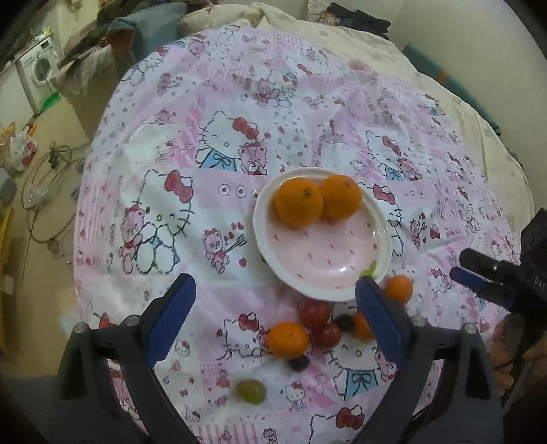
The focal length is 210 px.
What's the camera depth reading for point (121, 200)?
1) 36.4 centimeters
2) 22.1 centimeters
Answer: 2) 22.1 centimeters
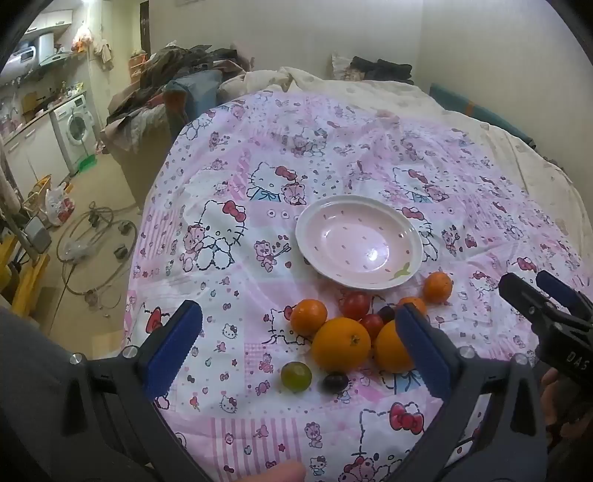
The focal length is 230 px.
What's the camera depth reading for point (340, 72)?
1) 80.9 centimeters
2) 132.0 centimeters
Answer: 2) 132.0 centimeters
